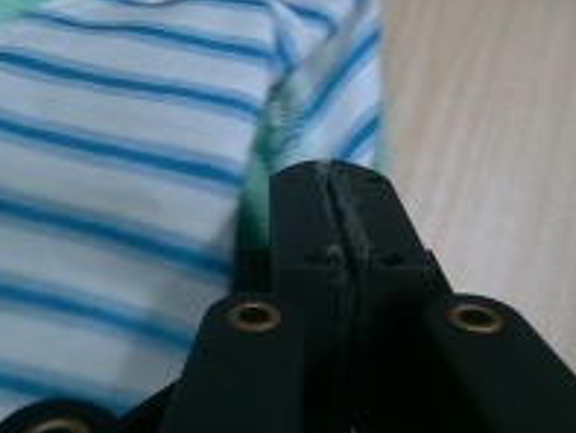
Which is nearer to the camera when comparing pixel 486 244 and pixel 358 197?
pixel 358 197

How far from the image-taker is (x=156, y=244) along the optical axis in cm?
11.7

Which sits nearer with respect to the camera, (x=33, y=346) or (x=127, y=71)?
(x=33, y=346)

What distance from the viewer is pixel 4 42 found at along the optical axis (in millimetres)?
137

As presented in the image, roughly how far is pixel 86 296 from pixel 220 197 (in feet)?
0.097

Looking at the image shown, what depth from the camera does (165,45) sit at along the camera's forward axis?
0.133 metres

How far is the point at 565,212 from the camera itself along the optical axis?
171mm

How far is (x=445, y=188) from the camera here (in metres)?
0.166

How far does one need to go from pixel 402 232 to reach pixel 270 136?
0.044 metres

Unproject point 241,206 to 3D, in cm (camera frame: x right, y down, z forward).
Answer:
(-0.9, -0.2, 11.4)

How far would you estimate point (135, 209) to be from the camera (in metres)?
0.119

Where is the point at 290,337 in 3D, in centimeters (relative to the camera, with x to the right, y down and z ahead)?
(0.0, 1.3, 6.7)

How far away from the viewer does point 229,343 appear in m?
0.066

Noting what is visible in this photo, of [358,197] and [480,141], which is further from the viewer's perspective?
[480,141]

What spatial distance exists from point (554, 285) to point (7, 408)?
128mm

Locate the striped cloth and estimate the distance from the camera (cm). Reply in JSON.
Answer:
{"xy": [30, 209], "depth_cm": 11.9}

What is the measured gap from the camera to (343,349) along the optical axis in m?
0.078

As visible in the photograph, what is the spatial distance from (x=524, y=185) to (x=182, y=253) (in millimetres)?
101
